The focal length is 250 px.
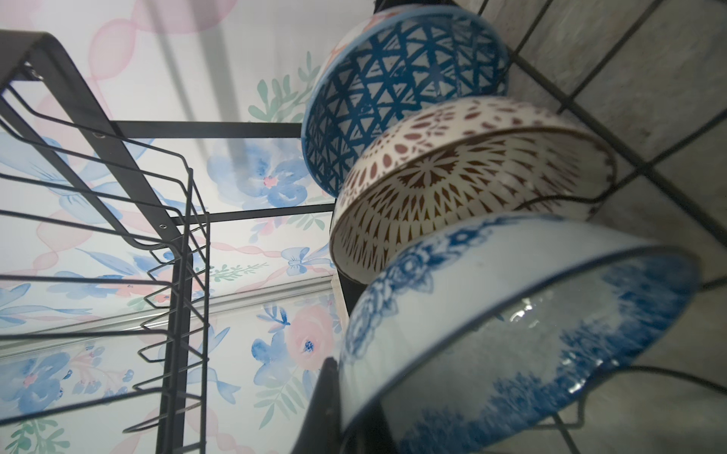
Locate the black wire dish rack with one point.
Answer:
[188,235]

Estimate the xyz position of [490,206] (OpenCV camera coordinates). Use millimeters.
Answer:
(86, -12, 149)

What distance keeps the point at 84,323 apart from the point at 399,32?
2.581 feet

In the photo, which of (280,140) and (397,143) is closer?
(397,143)

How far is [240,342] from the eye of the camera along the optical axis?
2.035 feet

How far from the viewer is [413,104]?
182 millimetres

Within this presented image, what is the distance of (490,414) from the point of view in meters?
0.122

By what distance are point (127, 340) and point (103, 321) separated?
0.062 metres

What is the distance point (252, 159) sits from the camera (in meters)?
0.327

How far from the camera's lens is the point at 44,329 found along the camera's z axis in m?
0.535

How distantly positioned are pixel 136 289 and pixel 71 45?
1.483 feet

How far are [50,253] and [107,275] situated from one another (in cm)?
9.0

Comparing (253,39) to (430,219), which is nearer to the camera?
(430,219)

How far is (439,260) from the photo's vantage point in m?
0.068

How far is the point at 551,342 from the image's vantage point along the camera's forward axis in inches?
4.67

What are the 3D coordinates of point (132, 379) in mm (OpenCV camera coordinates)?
(-454, 307, 547)

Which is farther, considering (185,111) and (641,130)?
(185,111)

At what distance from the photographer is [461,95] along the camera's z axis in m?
0.163
